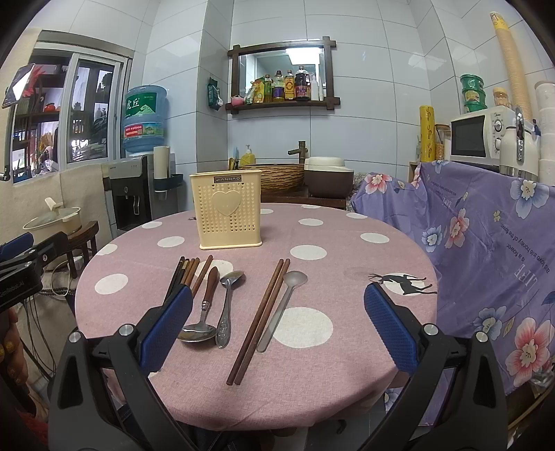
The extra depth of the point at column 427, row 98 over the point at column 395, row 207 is 19.5cm.
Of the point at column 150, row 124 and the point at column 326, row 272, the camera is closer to the point at column 326, row 272.
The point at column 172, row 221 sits 63.6cm from the camera.
